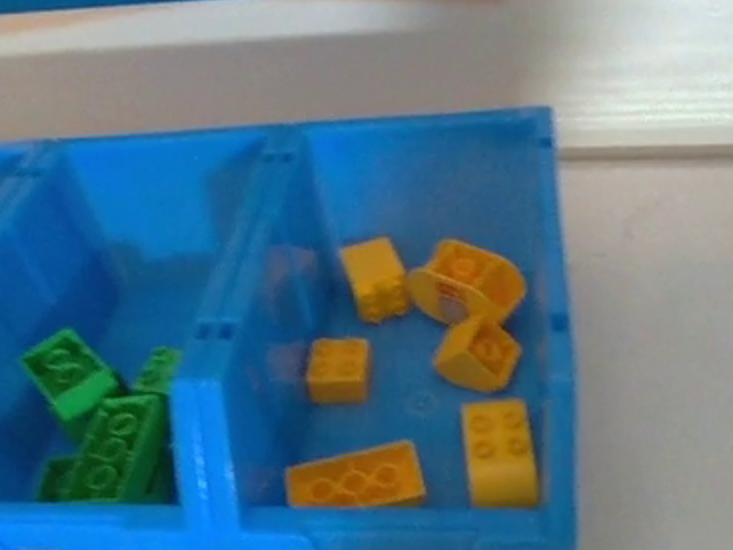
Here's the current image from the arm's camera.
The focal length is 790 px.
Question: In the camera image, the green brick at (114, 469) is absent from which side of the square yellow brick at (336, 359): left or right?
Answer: Right

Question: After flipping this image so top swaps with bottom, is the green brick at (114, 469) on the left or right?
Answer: Left

